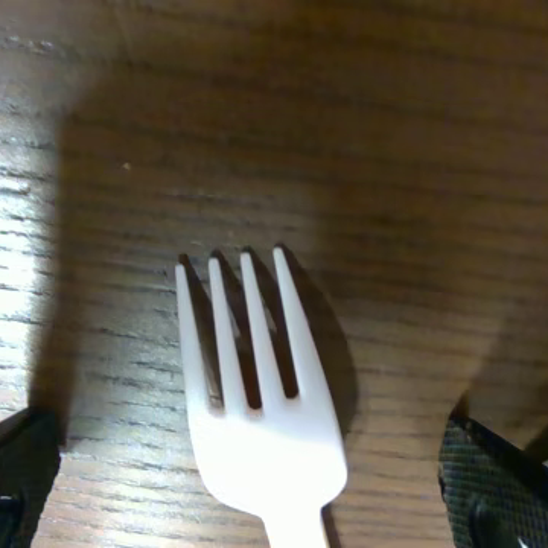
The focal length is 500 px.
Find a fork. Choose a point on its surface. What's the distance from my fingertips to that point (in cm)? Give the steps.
Where the fingertips would meet: pixel (244, 453), depth ≈ 9.5 cm
Fork: pixel (268, 449), depth ≈ 8.1 cm
Forward = object depth - fingertip depth = 8.1 - 9.5 = -1.4 cm
Right of the fingertips ≈ 0.4 cm
Down from the fingertips ≈ -0.5 cm
Total distance = sqrt(forward^2 + right^2 + down^2) = sqrt((-1.4)^2 + 0.4^2 + (-0.5)^2) = 1.5 cm
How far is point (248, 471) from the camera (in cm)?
8.4
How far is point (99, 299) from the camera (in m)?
0.081
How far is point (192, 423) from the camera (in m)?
0.083
